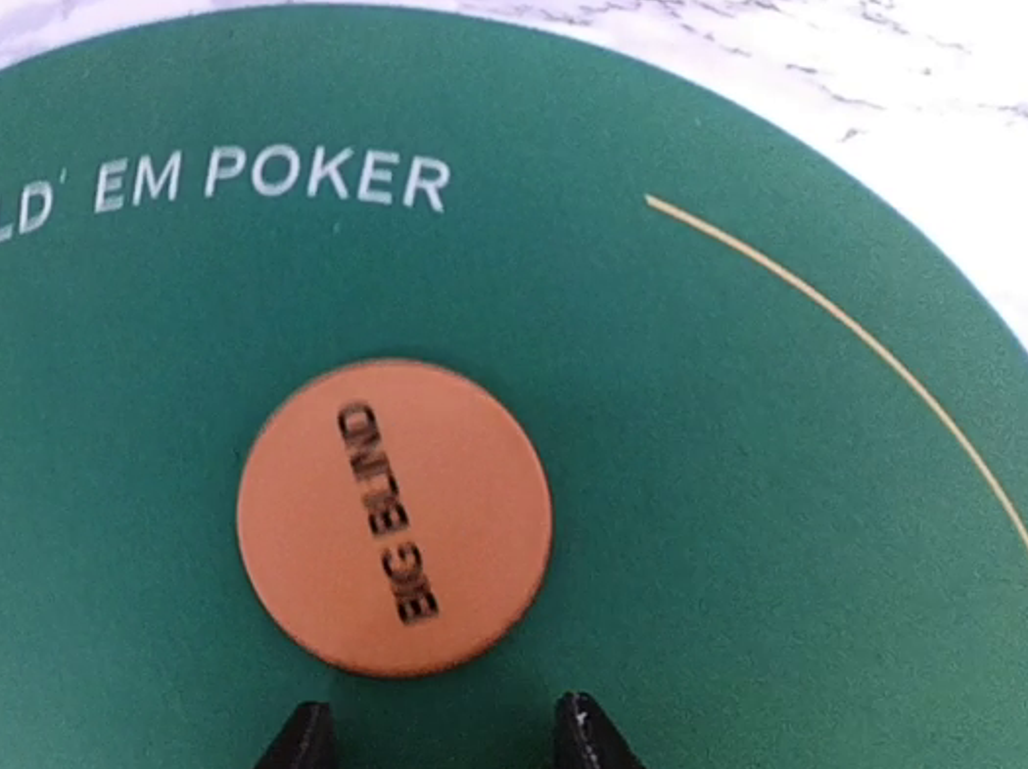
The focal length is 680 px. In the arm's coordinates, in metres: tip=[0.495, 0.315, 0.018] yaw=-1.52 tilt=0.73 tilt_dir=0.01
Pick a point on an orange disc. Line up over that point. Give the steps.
Orange disc: pixel (396, 494)
Going straight down, the gripper lands at: (445, 727)
Offset right in the image ~ -0.007 m
Offset up in the image ~ 0.037 m
Image right, in the arm's axes = (cos(yaw), sin(yaw)) = (cos(-1.52), sin(-1.52)) = (0.051, -0.999)
Image up, in the arm's axes = (-sin(yaw), cos(yaw)) = (0.999, 0.051)
Move = offset right * image right + offset up * image up = -0.007 * (0.051, -0.999) + 0.037 * (0.999, 0.051) = (0.037, 0.009) m
New position = tip + move = (0.495, 0.315) + (0.037, 0.009) = (0.532, 0.324) m
Length of the move = sqrt(0.037**2 + 0.009**2) = 0.038 m
Already lined up (within 0.02 m)? 0.038 >= 0.02, so no
